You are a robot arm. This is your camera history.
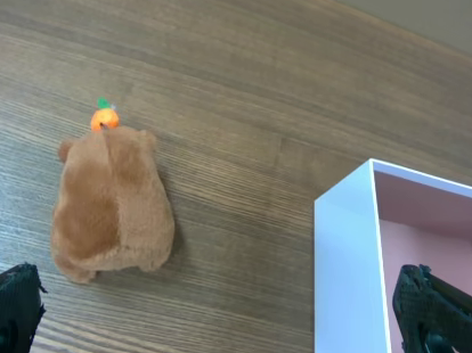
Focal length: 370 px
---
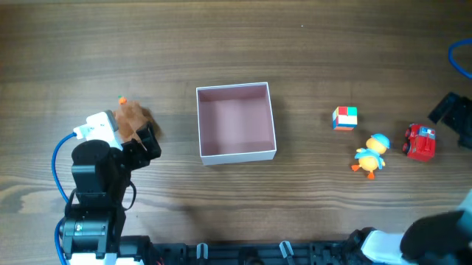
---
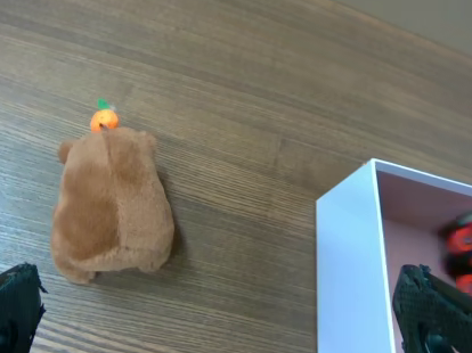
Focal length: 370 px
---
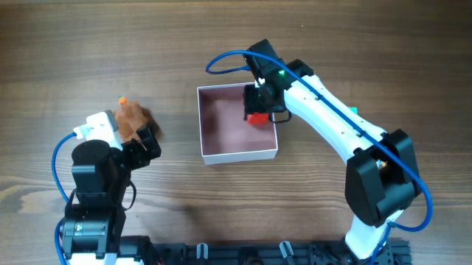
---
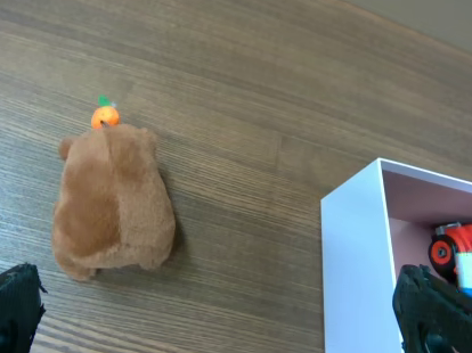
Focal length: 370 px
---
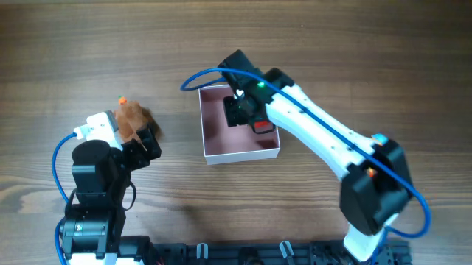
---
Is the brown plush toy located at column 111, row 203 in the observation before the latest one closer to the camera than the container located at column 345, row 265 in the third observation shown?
Yes.
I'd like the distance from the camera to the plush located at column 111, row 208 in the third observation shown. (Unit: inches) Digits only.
8.6
